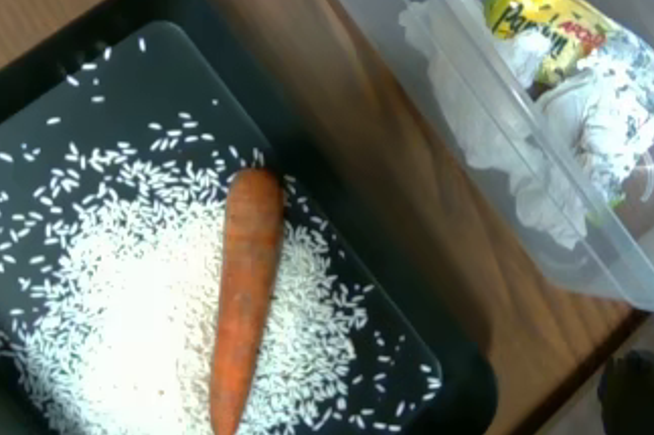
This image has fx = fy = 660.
Determine the physical width of the carrot. Answer in meters. Tell me briefly. Maybe 0.023 m.
How big is the carrot along its longest side? Answer in meters. Answer in a sentence. My estimate is 0.126 m.
Estimate the real-world distance between the black tray seen at 158,7 and the carrot seen at 254,205. Answer in meters. Tell me briefly. Somewhere around 0.110 m.
